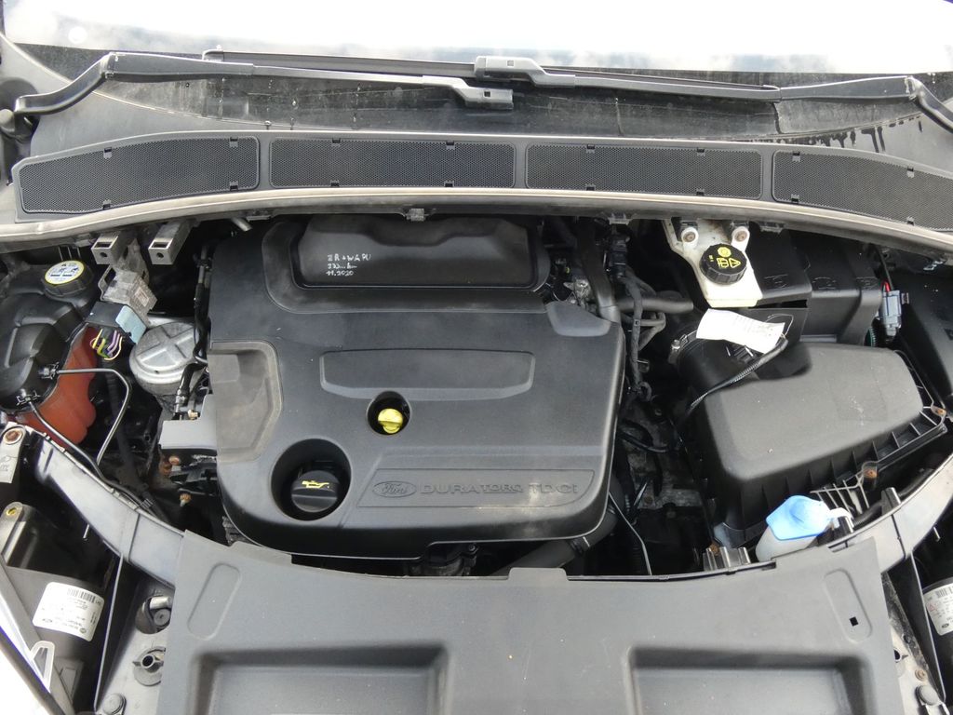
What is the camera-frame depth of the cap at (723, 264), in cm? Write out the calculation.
Opposite edges: (699, 264), (747, 264)
Actual span across the view ≈ 6.7 cm
Apparent span = 747 - 699 = 48 px
Focal length ≈ 630 px
Depth = focal length · actual span / apparent span = 630 · 6.7 / 48 = 87.9 cm
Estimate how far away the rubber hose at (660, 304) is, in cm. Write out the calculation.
Opposite edges: (617, 304), (694, 305)
Actual span across the view ≈ 11.9 cm
Apparent span = √((694 - 617)² + (305 - 304)²) = 77 px
Depth = focal length · actual span / apparent span = 630 · 11.9 / 77 = 97.4 cm
